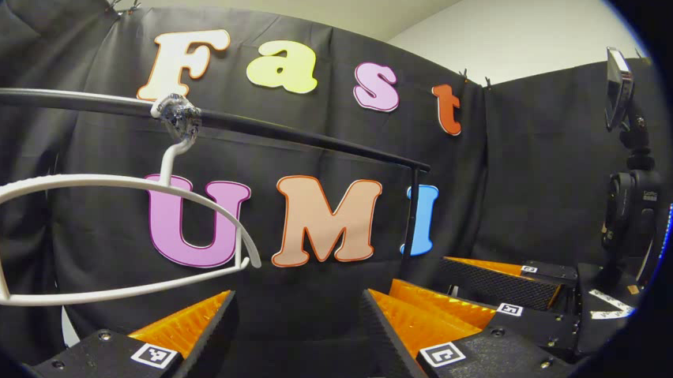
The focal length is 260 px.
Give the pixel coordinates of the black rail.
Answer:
[284, 129]

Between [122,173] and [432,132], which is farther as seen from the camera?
[432,132]

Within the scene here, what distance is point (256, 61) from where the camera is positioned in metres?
0.65

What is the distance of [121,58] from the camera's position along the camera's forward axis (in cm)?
47.3

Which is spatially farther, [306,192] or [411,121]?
[411,121]

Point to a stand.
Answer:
(632,209)

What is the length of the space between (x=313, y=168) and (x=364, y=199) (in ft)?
0.63

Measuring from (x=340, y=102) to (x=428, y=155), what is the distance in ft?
1.27

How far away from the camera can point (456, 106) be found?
0.94 m

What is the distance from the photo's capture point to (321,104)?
730mm

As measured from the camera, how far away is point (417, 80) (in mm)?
879

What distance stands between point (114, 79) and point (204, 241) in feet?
2.10

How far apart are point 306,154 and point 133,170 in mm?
488

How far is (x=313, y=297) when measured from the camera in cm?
72.9

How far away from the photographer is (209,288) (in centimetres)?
59.3

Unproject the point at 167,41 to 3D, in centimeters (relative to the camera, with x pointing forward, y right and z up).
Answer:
(53.4, -51.4, 53.6)

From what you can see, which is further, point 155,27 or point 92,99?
point 155,27

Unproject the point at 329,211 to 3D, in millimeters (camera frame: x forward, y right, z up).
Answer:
(714, -18, -74)

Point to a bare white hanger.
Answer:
[110, 240]

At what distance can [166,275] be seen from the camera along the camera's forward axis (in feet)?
1.82
